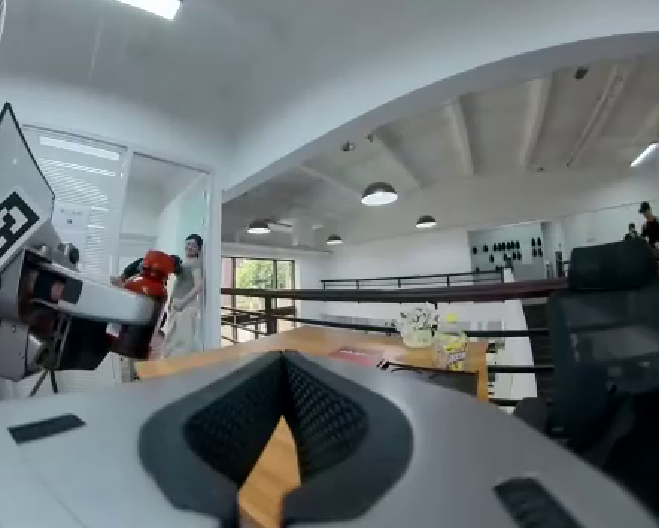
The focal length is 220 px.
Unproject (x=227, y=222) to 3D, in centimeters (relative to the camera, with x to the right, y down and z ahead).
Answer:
(-247.6, -98.8, 502.2)

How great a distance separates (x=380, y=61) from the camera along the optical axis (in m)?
1.235

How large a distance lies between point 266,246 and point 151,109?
175.10 inches

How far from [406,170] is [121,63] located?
17.406ft

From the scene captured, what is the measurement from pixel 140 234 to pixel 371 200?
9.426 ft

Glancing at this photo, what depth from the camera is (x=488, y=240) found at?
5.729 metres

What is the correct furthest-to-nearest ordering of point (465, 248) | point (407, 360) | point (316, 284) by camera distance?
point (316, 284)
point (465, 248)
point (407, 360)

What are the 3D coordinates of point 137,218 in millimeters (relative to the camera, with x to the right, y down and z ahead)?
(-1812, -408, 1635)

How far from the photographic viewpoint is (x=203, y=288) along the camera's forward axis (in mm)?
2065

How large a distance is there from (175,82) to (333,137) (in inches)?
87.04

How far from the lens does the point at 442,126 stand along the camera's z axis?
346.3 centimetres

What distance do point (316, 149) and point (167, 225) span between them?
5.580ft

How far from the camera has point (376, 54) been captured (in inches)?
49.20

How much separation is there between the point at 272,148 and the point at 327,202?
443.1 cm

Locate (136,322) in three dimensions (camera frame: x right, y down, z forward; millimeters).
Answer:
(-144, 49, 131)

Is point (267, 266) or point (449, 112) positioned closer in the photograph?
point (449, 112)

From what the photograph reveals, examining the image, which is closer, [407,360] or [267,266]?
[407,360]

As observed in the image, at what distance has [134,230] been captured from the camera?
1613 millimetres

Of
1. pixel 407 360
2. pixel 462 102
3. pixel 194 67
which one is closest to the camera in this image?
pixel 407 360

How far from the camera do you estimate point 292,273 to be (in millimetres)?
7376

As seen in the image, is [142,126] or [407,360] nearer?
[407,360]

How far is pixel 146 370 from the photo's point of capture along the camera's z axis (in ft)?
1.882

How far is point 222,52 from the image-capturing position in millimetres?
1656
